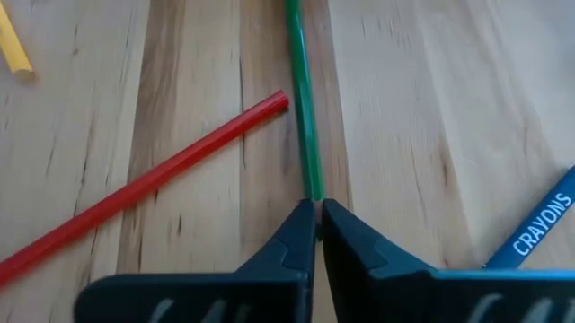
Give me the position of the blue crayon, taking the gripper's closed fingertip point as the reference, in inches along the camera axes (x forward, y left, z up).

(-0.1, -3.3, 0.0)

